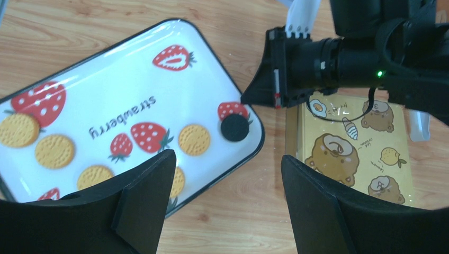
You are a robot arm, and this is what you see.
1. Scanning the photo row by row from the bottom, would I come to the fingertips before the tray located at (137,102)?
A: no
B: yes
B
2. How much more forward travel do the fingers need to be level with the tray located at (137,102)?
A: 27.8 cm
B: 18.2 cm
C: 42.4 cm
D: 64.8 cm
B
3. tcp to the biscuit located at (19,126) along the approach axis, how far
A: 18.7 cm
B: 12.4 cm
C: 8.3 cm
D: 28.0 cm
B
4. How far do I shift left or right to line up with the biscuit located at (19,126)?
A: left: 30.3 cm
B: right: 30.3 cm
A
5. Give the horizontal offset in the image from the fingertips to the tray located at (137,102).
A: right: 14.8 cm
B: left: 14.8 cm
B
